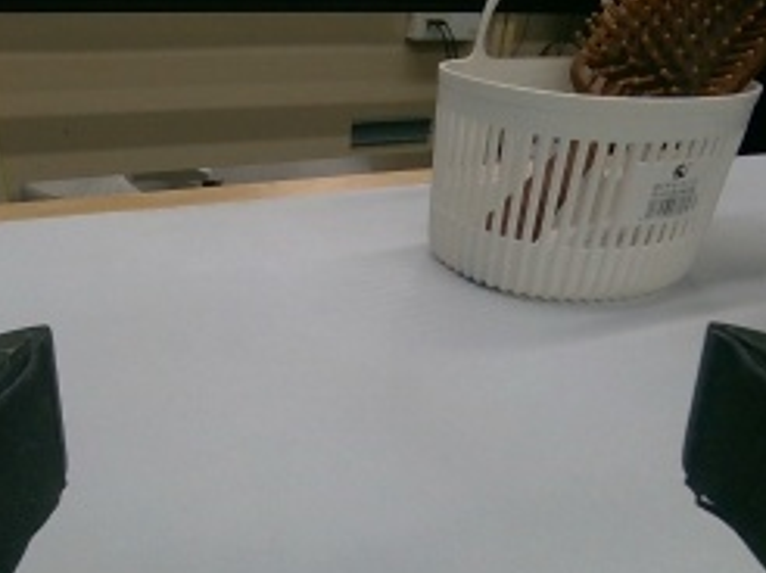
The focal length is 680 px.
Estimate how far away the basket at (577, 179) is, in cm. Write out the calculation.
Physical size ≈ 14.5 cm
Opposite edges: (440, 83), (718, 194)
Size in pixels = √((718 − 440)² + (194 − 83)²) = 299 px
Distance = focal length × physical size ÷ size in pixels = 680 × 14.5 ÷ 299 = 33.0 cm
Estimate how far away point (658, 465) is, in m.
0.233
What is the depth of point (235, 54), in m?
1.422
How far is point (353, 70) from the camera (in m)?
1.532
